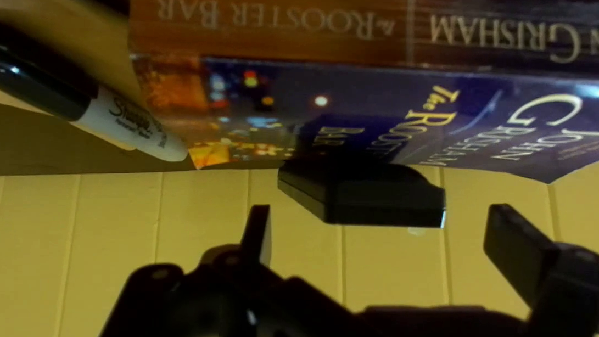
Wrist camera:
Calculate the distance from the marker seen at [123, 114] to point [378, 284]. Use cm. approximately 22.7 cm
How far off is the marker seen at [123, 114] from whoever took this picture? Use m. approximately 0.187 m
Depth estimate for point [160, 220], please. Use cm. approximately 35.7 cm
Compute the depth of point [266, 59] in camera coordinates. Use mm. approximately 107 mm
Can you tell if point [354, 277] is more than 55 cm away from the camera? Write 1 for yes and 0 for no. 0
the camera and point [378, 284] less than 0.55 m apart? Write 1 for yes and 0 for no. 1
